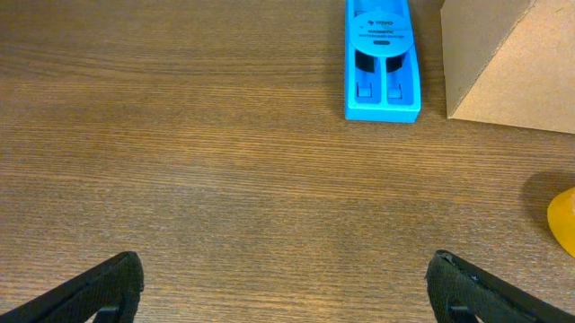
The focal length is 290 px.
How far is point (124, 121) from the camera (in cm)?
24.0
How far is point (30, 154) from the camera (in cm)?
22.9
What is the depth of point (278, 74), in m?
0.256
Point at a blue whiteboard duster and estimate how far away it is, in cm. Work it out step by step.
Position in the image: (382, 67)
Edges: (345, 61), (417, 61)
Size in pixels = 417 - 345 = 72 px
True size ≈ 5.5 cm
Distance from the camera = focal length * true size / size in pixels = 290 * 5.5 / 72 = 22.2 cm
